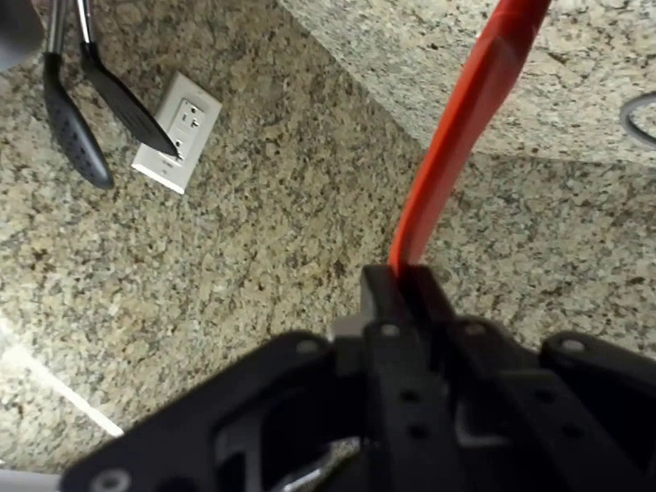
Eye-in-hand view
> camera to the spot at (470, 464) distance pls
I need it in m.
The camera is 0.091 m from the spot at (470, 464).
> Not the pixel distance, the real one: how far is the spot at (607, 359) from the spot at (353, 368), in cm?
Looks like 4.9 cm.
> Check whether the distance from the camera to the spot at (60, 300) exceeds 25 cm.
Yes
